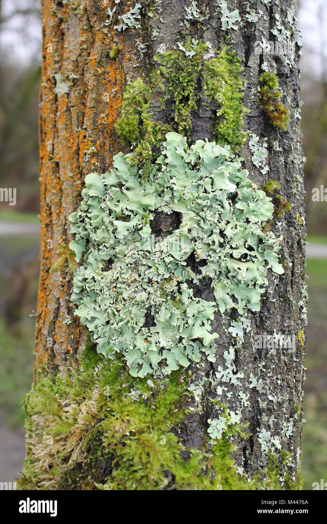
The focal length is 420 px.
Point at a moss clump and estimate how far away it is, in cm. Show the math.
Position in the image: (119, 432)
Endpoints: (27, 414), (269, 481)
Apparent span = sqrt((269 - 27)^2 + (481 - 414)^2) = 251 px
True span ≈ 13.9 cm
Distance = focal length * true span / apparent span = 420 * 13.9 / 251 = 23.3 cm
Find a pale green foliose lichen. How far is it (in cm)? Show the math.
Position in the image: (164, 267)
Endpoints: (114, 357), (223, 147)
Apparent span = sqrt((223 - 114)^2 + (357 - 147)^2) = 237 px
True span ≈ 13.1 cm
Distance = focal length * true span / apparent span = 420 * 13.1 / 237 = 23.2 cm
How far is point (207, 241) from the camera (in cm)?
23.0
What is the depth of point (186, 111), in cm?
22.7
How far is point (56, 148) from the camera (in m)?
0.258
